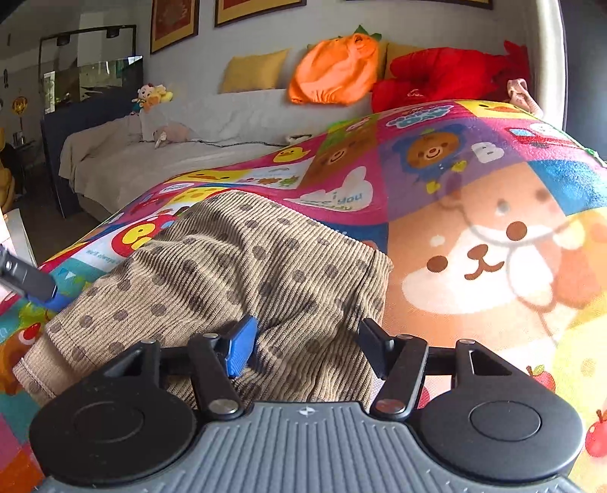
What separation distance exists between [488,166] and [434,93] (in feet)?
1.744

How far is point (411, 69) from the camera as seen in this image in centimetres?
74.6

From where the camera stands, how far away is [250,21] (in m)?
1.165

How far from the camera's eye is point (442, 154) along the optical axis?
0.331m

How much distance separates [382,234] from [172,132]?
144.7cm

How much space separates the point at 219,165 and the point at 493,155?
0.867 m

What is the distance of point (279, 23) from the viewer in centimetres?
110.5

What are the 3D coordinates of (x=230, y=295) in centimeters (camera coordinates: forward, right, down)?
(14.2, -4.0, 1.9)

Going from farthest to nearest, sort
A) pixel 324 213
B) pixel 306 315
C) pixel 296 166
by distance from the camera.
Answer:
pixel 296 166, pixel 324 213, pixel 306 315

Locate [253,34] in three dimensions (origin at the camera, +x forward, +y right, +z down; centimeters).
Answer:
(119.8, -29.7, -124.5)

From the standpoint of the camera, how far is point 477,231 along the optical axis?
0.241 m

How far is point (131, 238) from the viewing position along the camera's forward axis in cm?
31.4

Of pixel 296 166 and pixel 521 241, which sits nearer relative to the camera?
pixel 521 241

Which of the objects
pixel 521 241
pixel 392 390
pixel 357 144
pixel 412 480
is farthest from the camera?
pixel 357 144

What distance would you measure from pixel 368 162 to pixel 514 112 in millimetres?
316

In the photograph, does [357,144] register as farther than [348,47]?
No

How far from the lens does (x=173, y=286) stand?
14.0 centimetres

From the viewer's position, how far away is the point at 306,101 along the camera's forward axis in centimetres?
99.8

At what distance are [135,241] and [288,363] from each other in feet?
0.938

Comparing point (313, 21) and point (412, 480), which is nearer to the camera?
point (412, 480)

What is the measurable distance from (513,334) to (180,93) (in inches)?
86.54

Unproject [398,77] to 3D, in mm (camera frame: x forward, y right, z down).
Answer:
(814, 319, -635)

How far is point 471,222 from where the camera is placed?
0.253 metres
